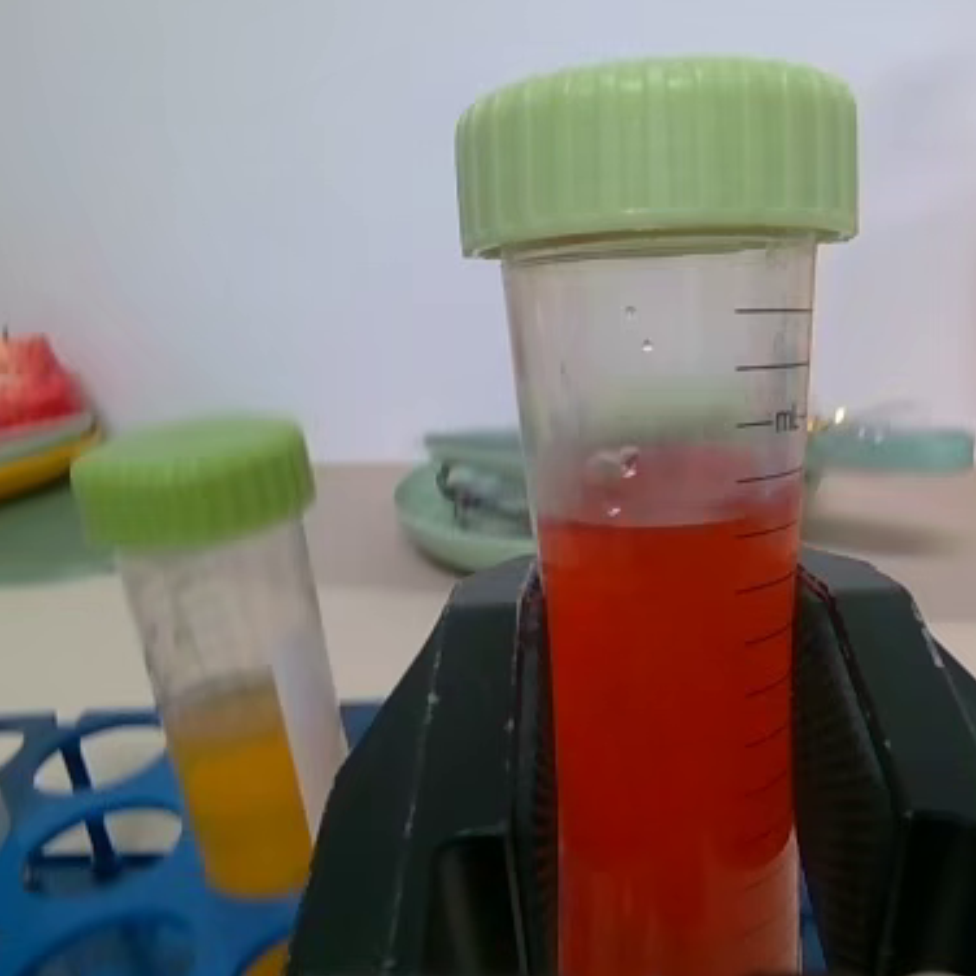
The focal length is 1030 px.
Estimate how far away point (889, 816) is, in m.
0.066
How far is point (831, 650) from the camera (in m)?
0.083
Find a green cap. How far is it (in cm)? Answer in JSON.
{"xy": [650, 146], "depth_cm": 7.1}
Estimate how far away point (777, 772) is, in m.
0.093
